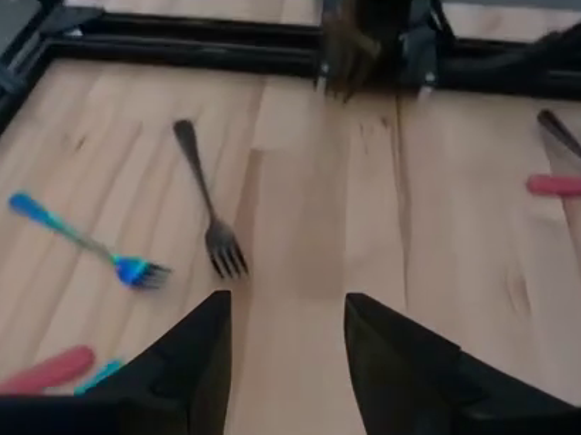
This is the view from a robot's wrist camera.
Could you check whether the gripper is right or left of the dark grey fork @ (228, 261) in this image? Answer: right
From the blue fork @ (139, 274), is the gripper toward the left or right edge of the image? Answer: right
